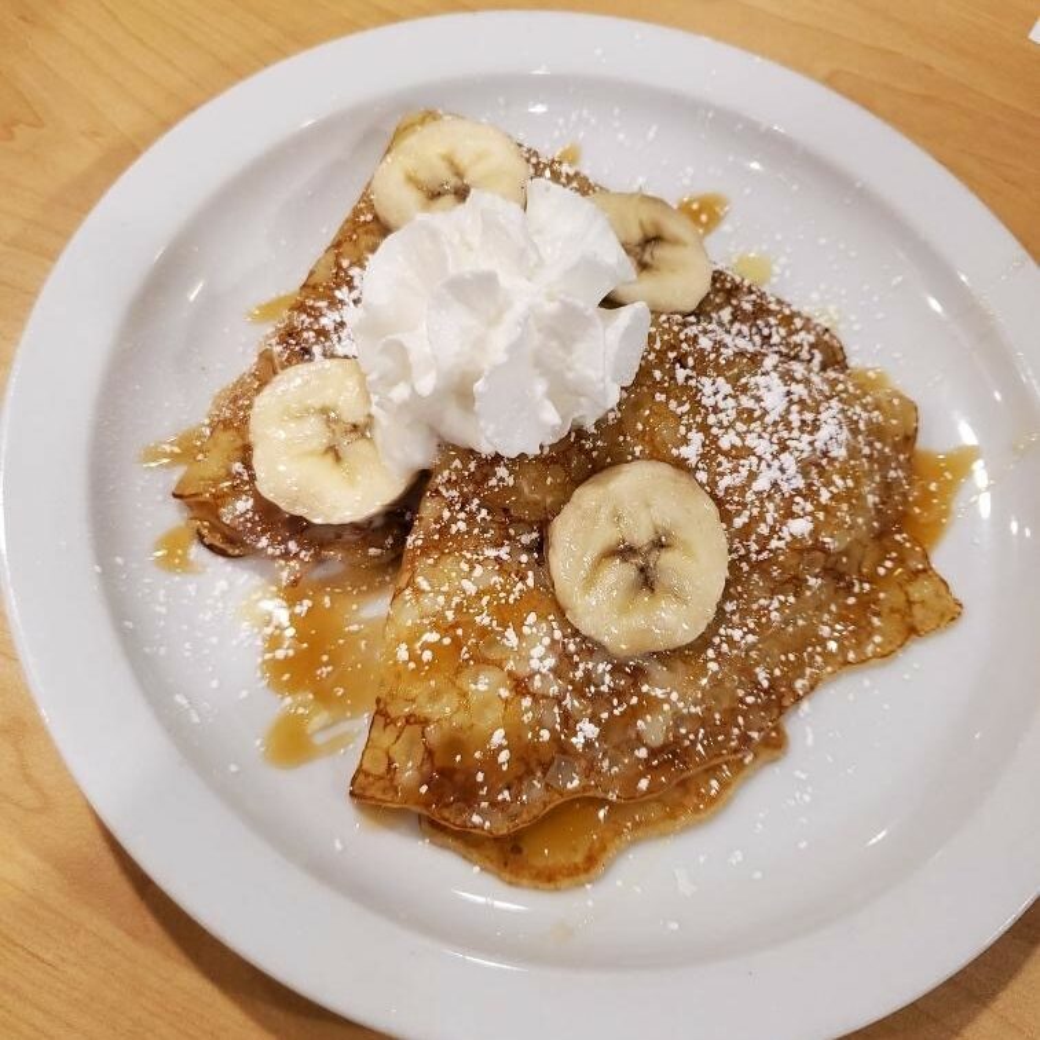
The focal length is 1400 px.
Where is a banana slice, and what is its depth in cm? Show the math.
Location: (638, 557)
Edge pixels: (638, 462), (638, 652)
Apparent span = 652 - 462 = 190 px
Physical span ≈ 3.7 cm
Distance from the camera = focal length × physical span / apparent span = 1400 × 3.7 / 190 = 27.3 cm
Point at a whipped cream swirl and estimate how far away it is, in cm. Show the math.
Location: (495, 325)
Edge pixels: (372, 405), (619, 248)
Apparent span = √((619 - 372)² + (405 - 248)²) = 293 px
Physical span ≈ 5.7 cm
Distance from the camera = focal length × physical span / apparent span = 1400 × 5.7 / 293 = 27.2 cm
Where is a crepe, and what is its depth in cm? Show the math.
Location: (768, 630)
Edge pixels: (355, 795), (900, 395)
Apparent span = √((900 - 355)² + (795 - 395)²) = 676 px
Physical span ≈ 13.7 cm
Distance from the camera = focal length × physical span / apparent span = 1400 × 13.7 / 676 = 28.4 cm
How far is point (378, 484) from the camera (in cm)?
28.7
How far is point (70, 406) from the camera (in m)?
0.29
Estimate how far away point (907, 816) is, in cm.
28.0
